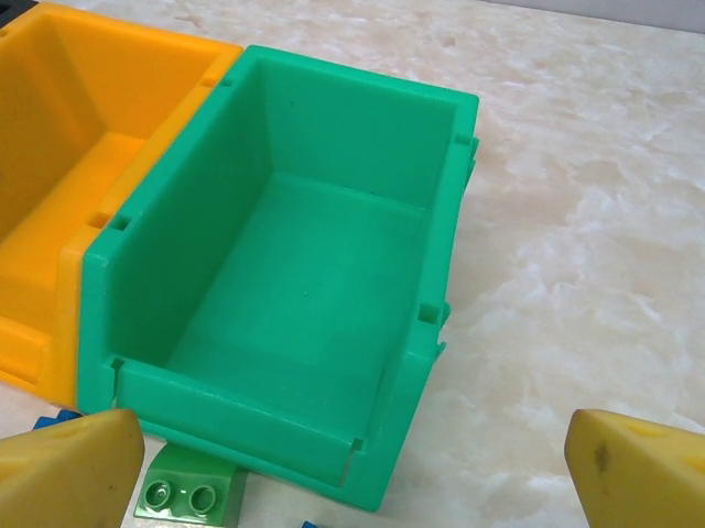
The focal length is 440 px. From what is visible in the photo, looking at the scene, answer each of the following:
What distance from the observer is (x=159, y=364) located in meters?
0.197

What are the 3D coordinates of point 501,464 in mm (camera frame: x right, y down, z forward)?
(66, 87, 191)

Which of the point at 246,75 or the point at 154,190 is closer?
the point at 154,190

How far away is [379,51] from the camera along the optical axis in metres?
0.364

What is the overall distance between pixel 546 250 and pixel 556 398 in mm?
90

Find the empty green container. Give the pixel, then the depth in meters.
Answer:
(308, 275), 0.236 meters

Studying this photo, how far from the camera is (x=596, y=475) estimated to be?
8.4 cm

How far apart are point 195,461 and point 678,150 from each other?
14.48 inches

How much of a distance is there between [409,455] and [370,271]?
9.6 cm

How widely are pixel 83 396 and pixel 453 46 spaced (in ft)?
1.215

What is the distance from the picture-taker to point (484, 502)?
0.600ft

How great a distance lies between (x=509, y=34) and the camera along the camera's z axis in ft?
1.271

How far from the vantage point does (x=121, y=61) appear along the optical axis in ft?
0.786

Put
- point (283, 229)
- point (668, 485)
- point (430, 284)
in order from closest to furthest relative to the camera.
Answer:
point (668, 485)
point (430, 284)
point (283, 229)

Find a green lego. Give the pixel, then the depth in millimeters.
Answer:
[188, 495], 154 millimeters

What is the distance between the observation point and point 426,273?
0.152 m

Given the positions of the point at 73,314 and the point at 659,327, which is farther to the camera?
the point at 659,327

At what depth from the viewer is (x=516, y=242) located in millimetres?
259

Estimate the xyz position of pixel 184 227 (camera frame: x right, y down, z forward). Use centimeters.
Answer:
(-7.2, -1.8, 18.4)
